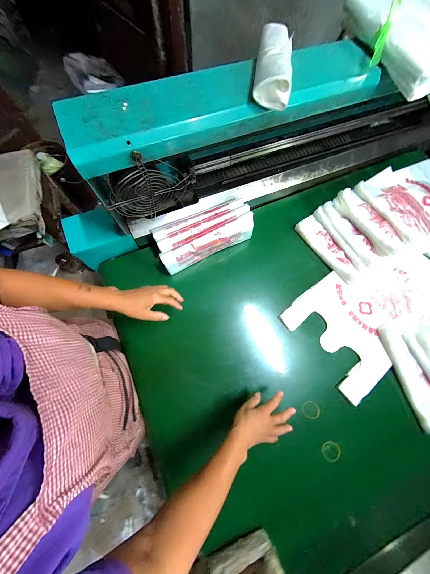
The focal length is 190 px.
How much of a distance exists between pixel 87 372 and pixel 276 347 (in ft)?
1.524

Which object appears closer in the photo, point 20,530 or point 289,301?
point 20,530

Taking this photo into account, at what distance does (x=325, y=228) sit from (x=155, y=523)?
0.800 meters

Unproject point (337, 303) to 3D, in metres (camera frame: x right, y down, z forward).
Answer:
(0.375, 0.052, 0.592)

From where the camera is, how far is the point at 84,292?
36.5cm

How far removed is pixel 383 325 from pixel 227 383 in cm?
48.5

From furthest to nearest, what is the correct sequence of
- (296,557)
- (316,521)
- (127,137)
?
(316,521)
(296,557)
(127,137)

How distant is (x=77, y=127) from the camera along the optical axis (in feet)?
1.085

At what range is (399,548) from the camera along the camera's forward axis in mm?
427

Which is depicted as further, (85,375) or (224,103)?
(224,103)

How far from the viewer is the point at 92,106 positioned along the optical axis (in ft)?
1.135

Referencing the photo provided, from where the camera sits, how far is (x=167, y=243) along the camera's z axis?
1.867 feet

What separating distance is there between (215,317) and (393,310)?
538 mm

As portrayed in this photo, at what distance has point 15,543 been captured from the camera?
0.142 meters

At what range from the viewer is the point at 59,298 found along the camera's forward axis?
34.7cm

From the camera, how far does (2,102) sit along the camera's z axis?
43.96 inches

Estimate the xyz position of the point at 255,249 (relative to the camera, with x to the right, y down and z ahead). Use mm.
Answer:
(136, -126, 648)

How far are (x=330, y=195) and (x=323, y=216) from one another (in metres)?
0.193

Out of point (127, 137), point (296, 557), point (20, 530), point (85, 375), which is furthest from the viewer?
point (296, 557)

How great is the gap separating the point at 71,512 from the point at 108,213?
23.59 inches

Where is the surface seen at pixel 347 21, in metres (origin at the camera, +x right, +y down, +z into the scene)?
(0.289, -0.580, 0.423)

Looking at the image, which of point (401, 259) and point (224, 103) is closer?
point (224, 103)

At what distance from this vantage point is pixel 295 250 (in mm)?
657
